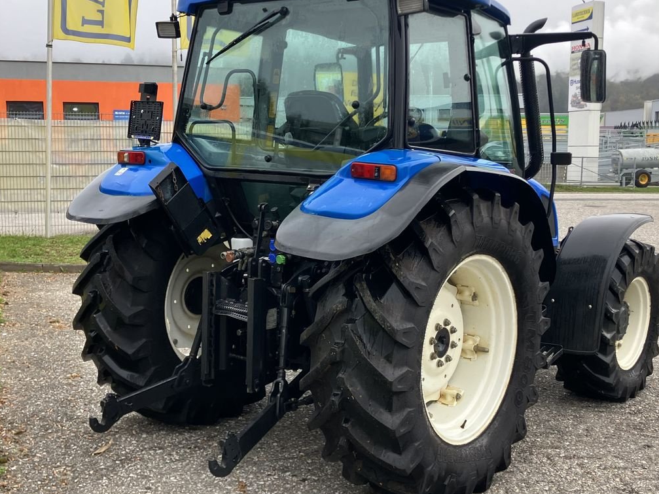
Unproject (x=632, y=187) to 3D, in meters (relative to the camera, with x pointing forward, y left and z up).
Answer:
(29.97, -12.09, 2.38)

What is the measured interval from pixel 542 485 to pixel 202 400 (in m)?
1.80

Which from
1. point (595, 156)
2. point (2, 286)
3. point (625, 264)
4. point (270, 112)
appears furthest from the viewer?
point (595, 156)

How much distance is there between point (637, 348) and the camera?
194 inches

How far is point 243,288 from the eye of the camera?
3509mm

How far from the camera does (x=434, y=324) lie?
3364 millimetres

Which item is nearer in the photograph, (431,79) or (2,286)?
(431,79)

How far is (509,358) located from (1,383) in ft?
10.8

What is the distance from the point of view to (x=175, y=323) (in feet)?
13.2

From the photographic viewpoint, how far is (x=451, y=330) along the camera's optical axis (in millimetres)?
3490

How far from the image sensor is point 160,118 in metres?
4.05

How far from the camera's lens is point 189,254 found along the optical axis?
3.83m

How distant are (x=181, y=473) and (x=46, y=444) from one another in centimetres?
84

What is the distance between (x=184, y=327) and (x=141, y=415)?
25.9 inches

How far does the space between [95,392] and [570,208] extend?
57.3ft

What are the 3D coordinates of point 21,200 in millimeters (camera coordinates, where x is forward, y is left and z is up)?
(11590, 4765, 720)

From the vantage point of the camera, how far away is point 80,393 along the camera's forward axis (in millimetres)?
4737

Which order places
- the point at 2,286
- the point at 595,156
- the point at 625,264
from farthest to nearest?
1. the point at 595,156
2. the point at 2,286
3. the point at 625,264

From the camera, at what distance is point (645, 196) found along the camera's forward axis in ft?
84.2

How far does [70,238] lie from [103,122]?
2.00 metres

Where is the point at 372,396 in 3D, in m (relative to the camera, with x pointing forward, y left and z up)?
(2.91, -0.17, -0.58)

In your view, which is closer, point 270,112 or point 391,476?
point 391,476

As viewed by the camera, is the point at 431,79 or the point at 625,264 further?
the point at 625,264
